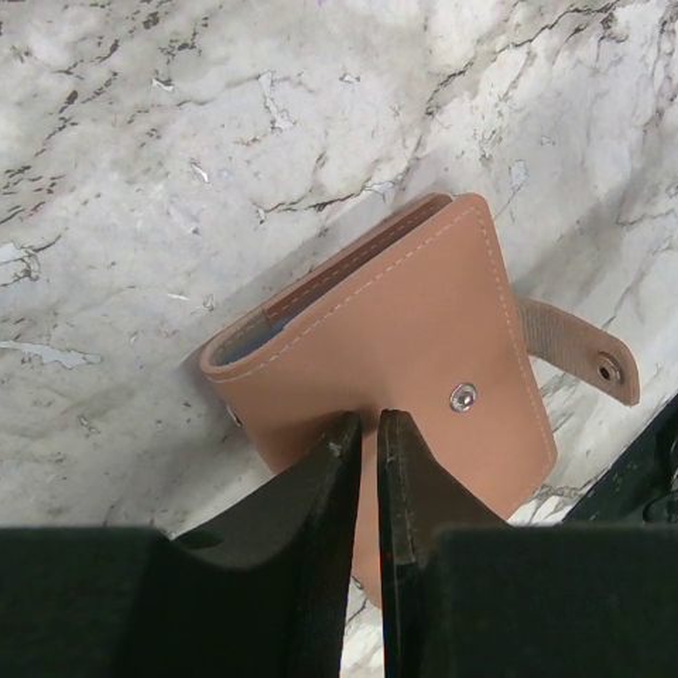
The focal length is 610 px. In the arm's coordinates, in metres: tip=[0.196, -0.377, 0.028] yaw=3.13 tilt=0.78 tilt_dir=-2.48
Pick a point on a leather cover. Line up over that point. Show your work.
Leather cover: pixel (391, 328)
Spot straight below the gripper: (330, 394)
Error right in the picture ≈ 0.006 m
Error up in the picture ≈ 0.024 m
Picture right, in the arm's axes = (cos(yaw), sin(yaw)) = (cos(3.13), sin(3.13)) = (-1.000, 0.012)
Picture up, in the arm's axes = (-sin(yaw), cos(yaw)) = (-0.012, -1.000)
Move = error right · picture right + error up · picture up = 0.006 · (-1.000, 0.012) + 0.024 · (-0.012, -1.000) = (-0.006, -0.024) m
Target = tip + move = (0.196, -0.377) + (-0.006, -0.024) = (0.190, -0.401) m
Length of the move = √((-0.006)² + (-0.024)²) = 0.025 m
Lined up already (within 0.02 m)? 0.025 ≥ 0.02, so no
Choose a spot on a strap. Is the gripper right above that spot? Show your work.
Strap: pixel (571, 345)
Spot straight below the gripper: (330, 394)
Error right in the picture ≈ 0.058 m
Error up in the picture ≈ 0.011 m
Picture right, in the arm's axes = (cos(yaw), sin(yaw)) = (cos(3.13), sin(3.13)) = (-1.000, 0.012)
Picture up, in the arm's axes = (-sin(yaw), cos(yaw)) = (-0.012, -1.000)
Move = error right · picture right + error up · picture up = 0.058 · (-1.000, 0.012) + 0.011 · (-0.012, -1.000) = (-0.058, -0.010) m
Target = tip + move = (0.196, -0.377) + (-0.058, -0.010) = (0.138, -0.387) m
Length of the move = √((-0.058)² + (-0.010)²) = 0.059 m
Lined up (within 0.02 m)? 0.059 ≥ 0.02, so no
